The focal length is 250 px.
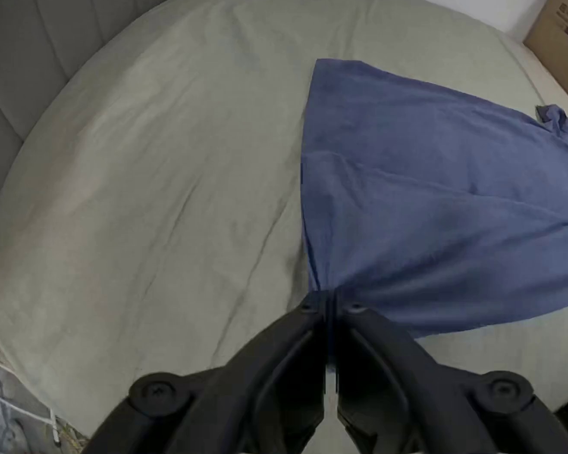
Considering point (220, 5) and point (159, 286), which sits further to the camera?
point (220, 5)

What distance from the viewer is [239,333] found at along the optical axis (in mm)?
183

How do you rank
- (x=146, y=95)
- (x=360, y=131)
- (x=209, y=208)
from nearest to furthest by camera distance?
(x=209, y=208) → (x=360, y=131) → (x=146, y=95)

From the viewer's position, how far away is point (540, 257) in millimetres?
183

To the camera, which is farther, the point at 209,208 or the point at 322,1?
the point at 322,1

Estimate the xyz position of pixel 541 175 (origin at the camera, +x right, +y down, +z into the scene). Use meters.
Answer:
(0.387, -0.063, 0.223)

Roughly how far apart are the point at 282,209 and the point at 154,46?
43.9 cm

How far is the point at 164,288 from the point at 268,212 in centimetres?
11.4

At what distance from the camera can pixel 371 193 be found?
0.713 ft

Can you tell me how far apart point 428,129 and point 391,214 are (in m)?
0.143

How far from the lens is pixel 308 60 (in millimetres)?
305

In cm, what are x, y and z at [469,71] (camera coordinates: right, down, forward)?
(35.4, -30.0, 31.4)

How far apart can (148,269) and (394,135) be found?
0.293m

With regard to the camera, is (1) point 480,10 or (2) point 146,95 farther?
(1) point 480,10

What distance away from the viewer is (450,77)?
0.981 feet

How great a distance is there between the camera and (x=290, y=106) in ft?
0.872

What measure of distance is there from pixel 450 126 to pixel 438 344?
27.0 cm

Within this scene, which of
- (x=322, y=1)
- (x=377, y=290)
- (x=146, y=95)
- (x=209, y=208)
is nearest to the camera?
(x=377, y=290)

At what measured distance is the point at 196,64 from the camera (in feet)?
1.023

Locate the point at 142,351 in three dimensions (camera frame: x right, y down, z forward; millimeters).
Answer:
(-125, 110, 178)

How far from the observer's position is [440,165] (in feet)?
0.759

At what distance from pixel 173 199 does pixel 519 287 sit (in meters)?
0.371

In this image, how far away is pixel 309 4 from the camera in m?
0.412
